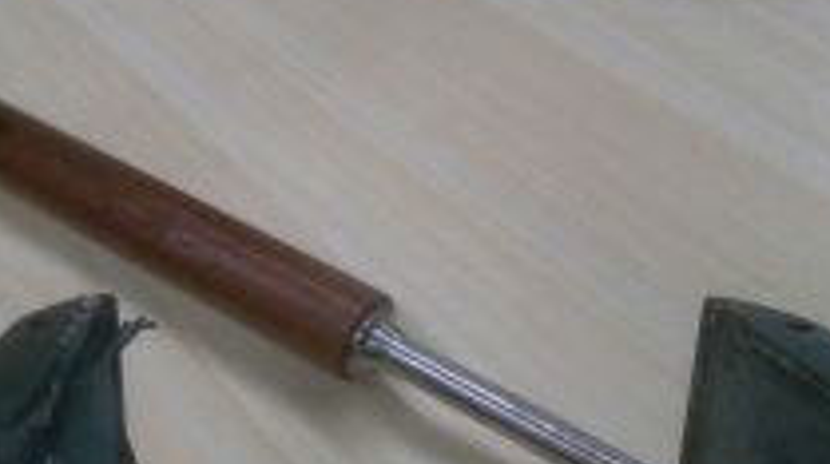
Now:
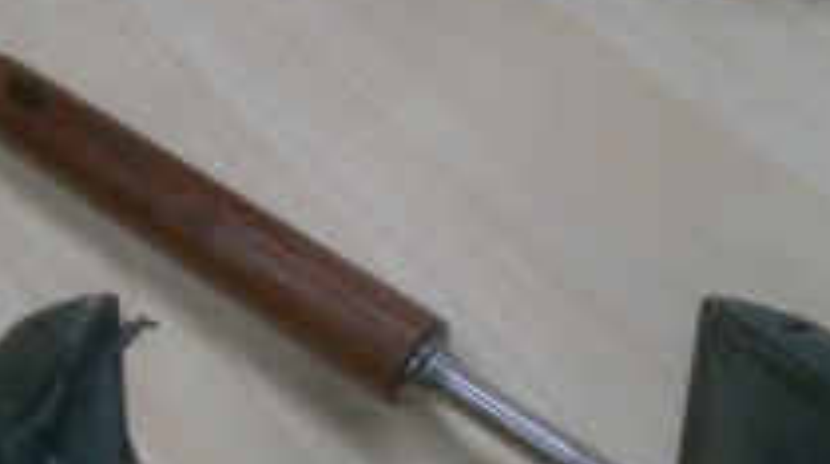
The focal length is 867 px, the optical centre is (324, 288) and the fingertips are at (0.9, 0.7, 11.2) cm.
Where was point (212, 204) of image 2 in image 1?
[166, 205]
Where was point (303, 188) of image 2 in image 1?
[258, 189]
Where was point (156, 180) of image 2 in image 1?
[114, 188]
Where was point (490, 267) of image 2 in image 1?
[435, 248]
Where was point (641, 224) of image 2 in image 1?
[581, 199]
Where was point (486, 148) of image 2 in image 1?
[429, 140]
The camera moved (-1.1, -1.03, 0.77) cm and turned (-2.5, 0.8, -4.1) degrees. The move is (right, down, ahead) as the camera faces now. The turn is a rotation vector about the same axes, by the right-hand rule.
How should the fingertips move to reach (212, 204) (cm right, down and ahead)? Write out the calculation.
Same point in image 1: (166, 205)
Lens distortion: small
Without the rotation = (166, 205) rotated by (2.5, -0.8, 4.1) degrees = (160, 155)
Disparity in x = 160 - 212 = -52 px
Pixels from centre = 160 - 324 = -164 px
Depth = (focal length * move right - pixels from centre * move ahead) / disparity = (867 * (-1.1) - (-164) * 0.77) / (-52) = (-953.7 - (-126.28)) / (-52) = -827.42 / (-52) = 15.9 cm
Right of the camera = (x - centre x) * depth / focal length = (212 - 324) * 15.9 / 867 = -2.1 cm
Down from the camera = (y - centre y) * depth / focal length = (204 - 288) * 15.9 / 867 = -1.5 cm
Offset = (right, down, depth) - fingertips = (-2.1, -1.5, 15.9) - (0.9, 0.7, 11.2) = (-3.0, -2.2, 4.7) cm
Between the fingers? no
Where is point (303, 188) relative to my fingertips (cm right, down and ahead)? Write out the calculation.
Same point in image 1: (258, 189)
Lens distortion: small
Without the rotation = (258, 189) rotated by (2.5, -0.8, 4.1) degrees = (254, 145)
Disparity in x = 254 - 303 = -49 px
Pixels from centre = 254 - 324 = -70 px
Depth = (focal length * move right - pixels from centre * move ahead) / disparity = (867 * (-1.1) - (-70) * 0.77) / (-49) = (-953.7 - (-53.9)) / (-49) = -899.8 / (-49) = 18.4 cm
Right of the camera = (x - centre x) * depth / focal length = (303 - 324) * 18.4 / 867 = -0.4 cm
Down from the camera = (y - centre y) * depth / focal length = (188 - 288) * 18.4 / 867 = -2.1 cm
Offset = (right, down, depth) - fingertips = (-0.4, -2.1, 18.4) - (0.9, 0.7, 11.2) = (-1.3, -2.8, 7.2) cm
Between the fingers? no
